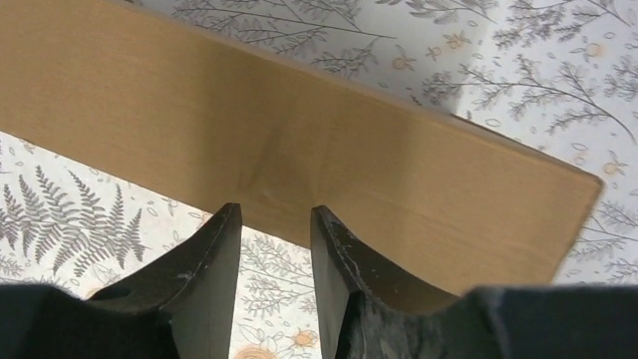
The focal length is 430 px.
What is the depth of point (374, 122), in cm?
14.7
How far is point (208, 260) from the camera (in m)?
0.092
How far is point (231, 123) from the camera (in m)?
0.152
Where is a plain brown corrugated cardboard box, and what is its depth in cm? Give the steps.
Position in the image: (151, 107)
Opposite edges: (207, 210), (263, 51)
Apparent size = √((263 - 207)² + (210 - 51)²) = 169 px
True size ≈ 6.1 cm
Distance from the camera = focal length · true size / apparent size = 430 · 6.1 / 169 = 15.5 cm
